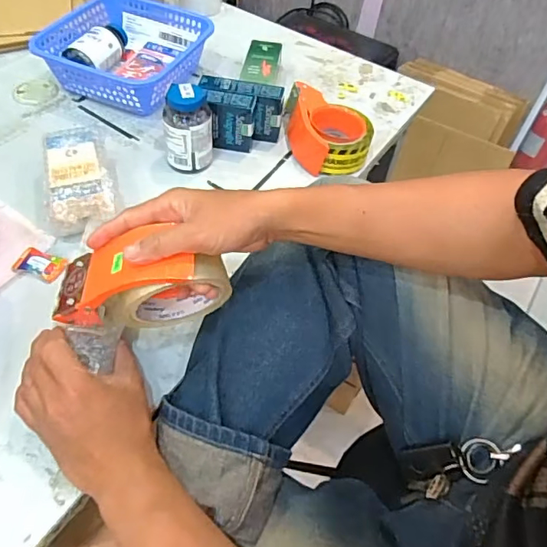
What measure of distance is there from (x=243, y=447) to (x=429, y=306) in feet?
0.702

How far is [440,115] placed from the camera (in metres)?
1.436

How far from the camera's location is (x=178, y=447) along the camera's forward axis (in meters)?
0.455

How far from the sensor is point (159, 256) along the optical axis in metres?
0.408

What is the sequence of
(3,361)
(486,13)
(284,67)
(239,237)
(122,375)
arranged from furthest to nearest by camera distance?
(486,13) → (284,67) → (3,361) → (122,375) → (239,237)

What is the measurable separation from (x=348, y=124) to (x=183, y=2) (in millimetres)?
475

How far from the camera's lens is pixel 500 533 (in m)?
0.358

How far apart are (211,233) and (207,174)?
0.951ft

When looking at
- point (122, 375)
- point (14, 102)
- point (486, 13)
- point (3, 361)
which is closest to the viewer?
point (122, 375)

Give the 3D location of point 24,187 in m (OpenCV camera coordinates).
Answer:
(-0.325, -0.117, 0.634)

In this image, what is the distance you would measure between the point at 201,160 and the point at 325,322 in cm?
30.6

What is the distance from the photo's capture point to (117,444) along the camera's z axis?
1.381ft

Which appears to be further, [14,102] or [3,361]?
[14,102]

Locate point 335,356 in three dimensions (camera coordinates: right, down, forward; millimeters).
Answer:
(58, 74, 494)

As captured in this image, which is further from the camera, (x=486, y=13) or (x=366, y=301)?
(x=486, y=13)

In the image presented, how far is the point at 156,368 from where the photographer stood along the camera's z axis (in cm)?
51.9

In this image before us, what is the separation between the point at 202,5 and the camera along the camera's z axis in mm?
927

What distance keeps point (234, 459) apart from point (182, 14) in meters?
0.687

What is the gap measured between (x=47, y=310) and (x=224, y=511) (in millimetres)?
279

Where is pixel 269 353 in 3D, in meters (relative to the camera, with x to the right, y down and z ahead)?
(-0.005, 0.068, 0.473)

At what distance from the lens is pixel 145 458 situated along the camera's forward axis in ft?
1.404

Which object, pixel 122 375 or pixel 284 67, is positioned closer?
pixel 122 375

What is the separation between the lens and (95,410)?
0.420 m
